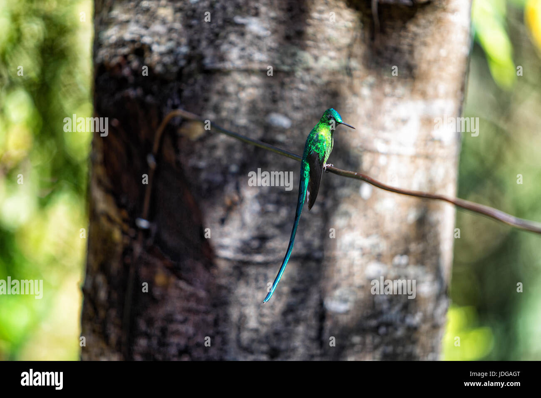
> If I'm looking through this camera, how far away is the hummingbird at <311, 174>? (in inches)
20.1 inches
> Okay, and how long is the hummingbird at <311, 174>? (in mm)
170 millimetres
